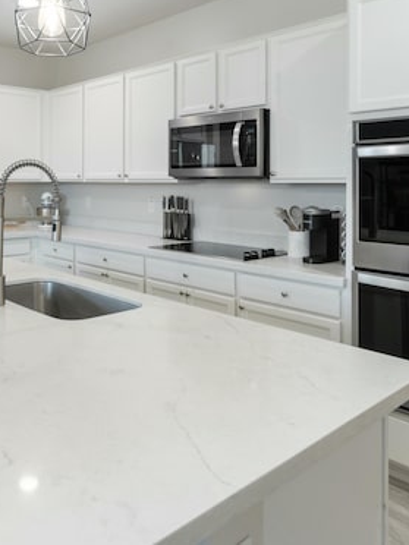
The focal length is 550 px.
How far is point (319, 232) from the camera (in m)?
2.982
